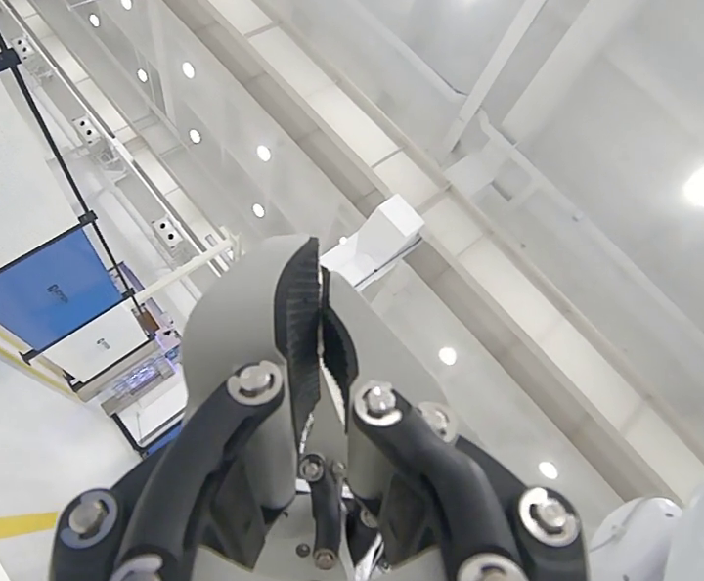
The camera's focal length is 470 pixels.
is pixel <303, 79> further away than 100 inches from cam yep
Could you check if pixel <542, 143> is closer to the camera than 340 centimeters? nope
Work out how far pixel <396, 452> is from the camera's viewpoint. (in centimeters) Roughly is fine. 9 centimeters
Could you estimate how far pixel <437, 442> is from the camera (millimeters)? 88 millimeters
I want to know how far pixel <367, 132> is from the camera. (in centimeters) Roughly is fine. 571 centimeters
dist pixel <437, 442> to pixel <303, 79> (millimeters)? 6324 millimeters
